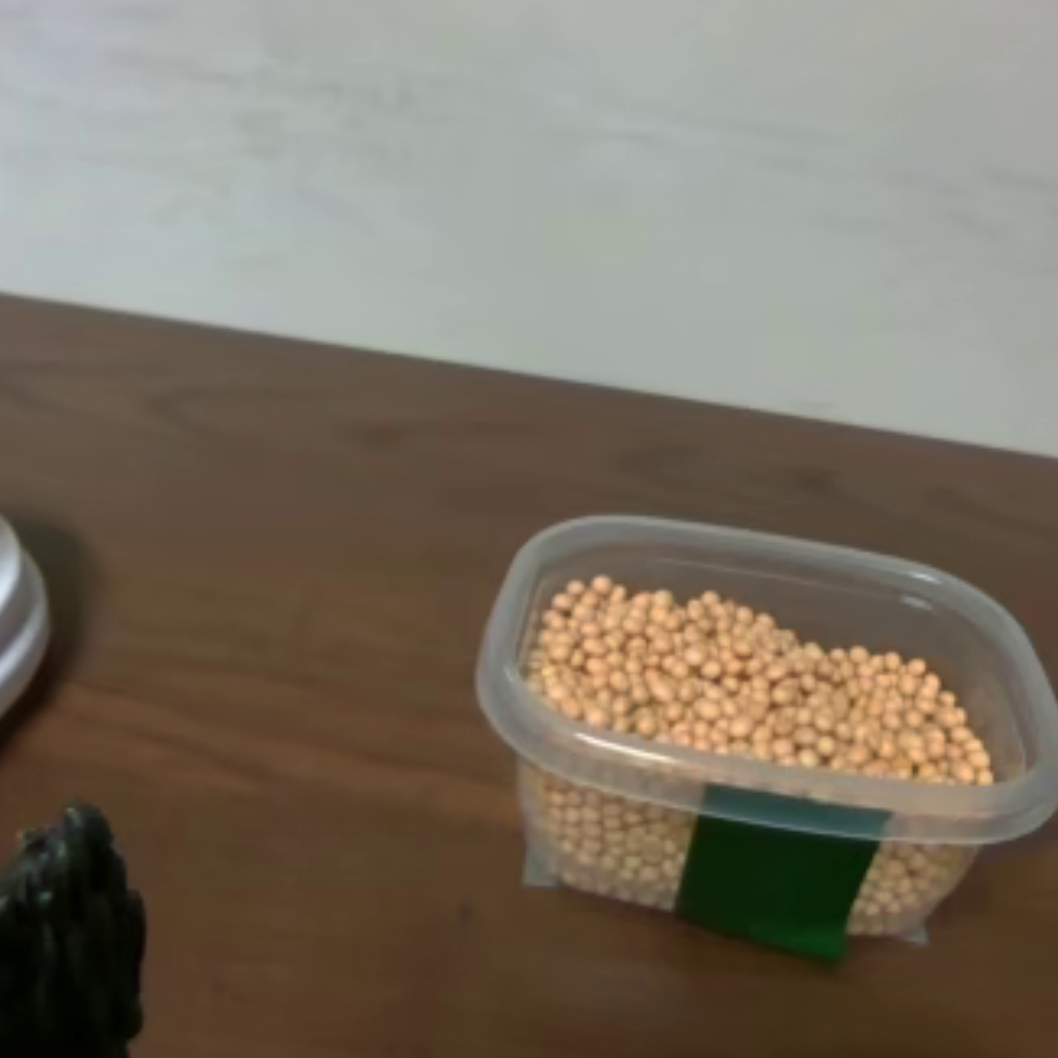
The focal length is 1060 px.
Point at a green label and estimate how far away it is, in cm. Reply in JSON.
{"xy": [770, 881], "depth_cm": 27.6}
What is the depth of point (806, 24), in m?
0.525
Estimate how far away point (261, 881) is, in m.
0.292
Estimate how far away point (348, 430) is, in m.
0.531
